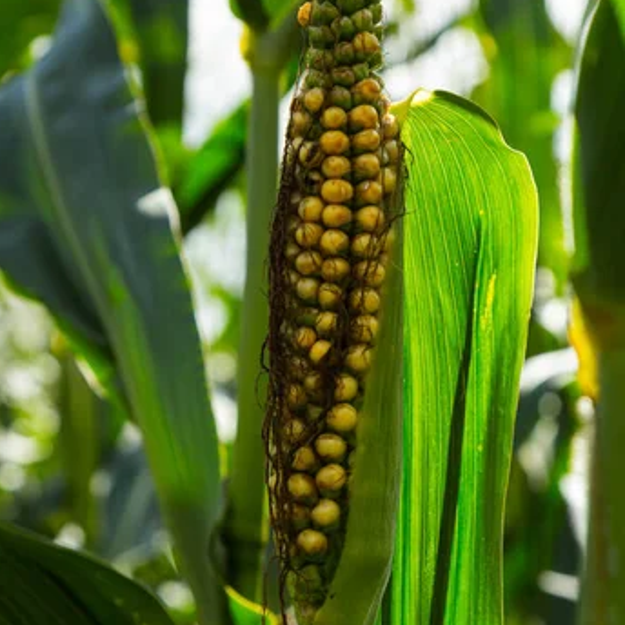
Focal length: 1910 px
If I'm looking through this camera, how far away is the sunlit green leaf seen at (104, 257), in inches? Roughly is fine. Number only.
25
Depth-wise, which is further back, the corn cob or the plant stem seen at (251, 335)?
plant stem
How far does the plant stem seen at (251, 335) sit from the corn cob seen at (331, 260), in inches? Roughly is fine. Number only.
6
